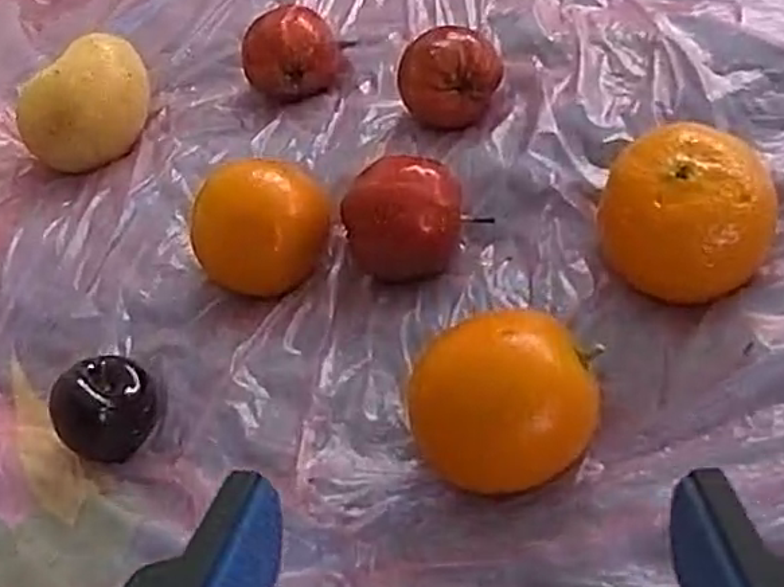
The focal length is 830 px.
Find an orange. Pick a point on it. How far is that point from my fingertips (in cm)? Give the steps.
Where the fingertips would meet: pixel (481, 499), depth: about 12.9 cm
Orange: pixel (502, 398), depth: about 16.5 cm
Forward = object depth - fingertip depth = 16.5 - 12.9 = 3.6 cm
Right of the fingertips: about 0.4 cm
Down from the fingertips: about -1.1 cm
Straight-line distance = sqrt(forward^2 + right^2 + down^2) = sqrt(3.6^2 + 0.4^2 + (-1.1)^2) = 3.8 cm
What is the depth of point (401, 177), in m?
0.211
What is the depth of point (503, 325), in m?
0.172
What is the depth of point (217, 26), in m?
0.316
